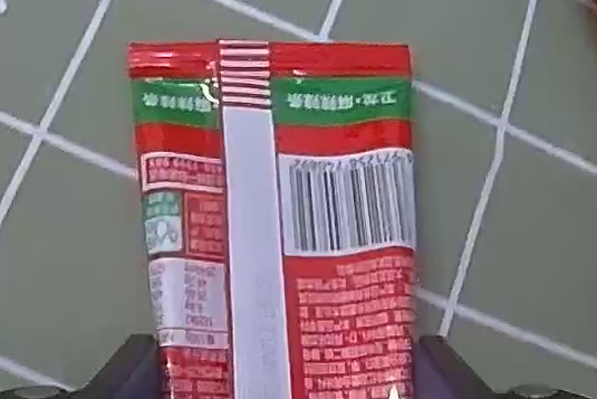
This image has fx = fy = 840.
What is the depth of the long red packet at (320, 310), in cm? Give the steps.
True size ≈ 4.6 cm
Edges: (155, 316), (413, 307)
Size in pixels = √((413 - 155)² + (316 - 307)²) = 258 px
Distance = focal length · true size / size in pixels = 840 · 4.6 / 258 = 15.0 cm
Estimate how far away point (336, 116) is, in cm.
16.5
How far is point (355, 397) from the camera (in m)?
0.142
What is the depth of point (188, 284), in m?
0.147
